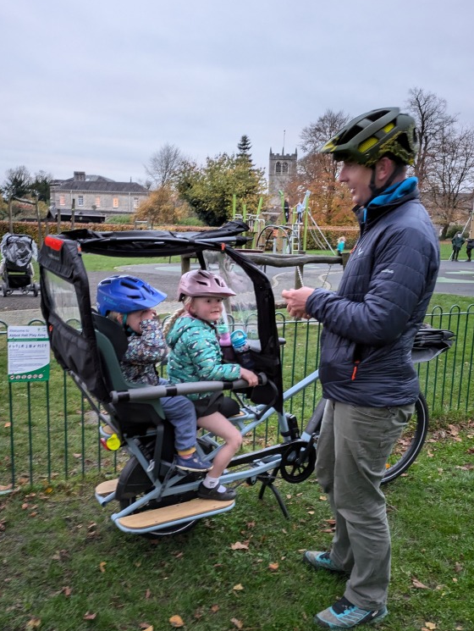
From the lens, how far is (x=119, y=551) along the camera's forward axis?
11.1ft

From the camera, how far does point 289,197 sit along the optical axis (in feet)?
148

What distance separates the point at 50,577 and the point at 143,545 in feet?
1.83

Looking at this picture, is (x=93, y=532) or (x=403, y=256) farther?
(x=93, y=532)

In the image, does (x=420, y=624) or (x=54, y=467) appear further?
(x=54, y=467)

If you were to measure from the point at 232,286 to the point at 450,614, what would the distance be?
228 centimetres

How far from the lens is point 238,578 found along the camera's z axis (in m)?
3.19

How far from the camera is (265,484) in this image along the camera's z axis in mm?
3793

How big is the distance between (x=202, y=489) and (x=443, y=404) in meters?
3.61

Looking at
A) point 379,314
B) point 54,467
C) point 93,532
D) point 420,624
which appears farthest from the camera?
point 54,467

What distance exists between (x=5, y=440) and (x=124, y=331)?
102 inches

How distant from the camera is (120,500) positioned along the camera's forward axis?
331 centimetres

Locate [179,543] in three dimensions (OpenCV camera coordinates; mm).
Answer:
(-352, 1380, 3501)

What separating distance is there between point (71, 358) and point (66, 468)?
1677 mm

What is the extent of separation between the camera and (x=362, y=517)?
2.70m

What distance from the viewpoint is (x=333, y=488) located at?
2.81m

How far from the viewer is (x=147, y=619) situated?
2.85 metres

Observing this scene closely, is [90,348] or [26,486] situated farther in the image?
[26,486]

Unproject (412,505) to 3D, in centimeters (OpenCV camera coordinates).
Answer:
(122, 132, 403)

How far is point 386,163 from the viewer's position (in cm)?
248

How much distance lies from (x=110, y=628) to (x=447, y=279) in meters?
19.3

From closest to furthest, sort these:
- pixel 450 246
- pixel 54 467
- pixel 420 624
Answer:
pixel 420 624 < pixel 54 467 < pixel 450 246

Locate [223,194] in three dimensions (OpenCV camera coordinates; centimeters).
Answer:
(-84, -773, 3819)
